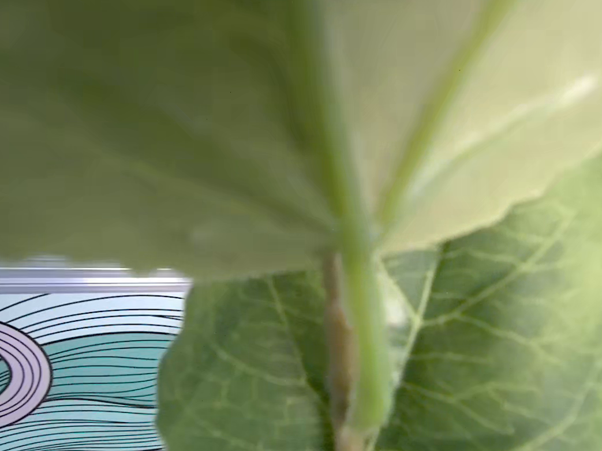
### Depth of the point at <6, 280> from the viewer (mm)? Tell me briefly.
The distance from the camera to the point at <6, 280> is 439 millimeters.

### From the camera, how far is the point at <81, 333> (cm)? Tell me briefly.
From the lens, the point at <81, 333> is about 49 centimeters away.

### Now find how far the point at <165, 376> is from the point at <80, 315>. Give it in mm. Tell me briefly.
The straight-line distance between the point at <80, 315> and the point at <165, 376> is 459 millimeters.

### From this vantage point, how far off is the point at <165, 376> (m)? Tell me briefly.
The estimated depth of the point at <165, 376> from the camera is 0.09 meters.

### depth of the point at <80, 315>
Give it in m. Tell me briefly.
The point at <80, 315> has a depth from the camera of 0.48 meters.

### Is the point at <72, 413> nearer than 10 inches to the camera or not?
No.

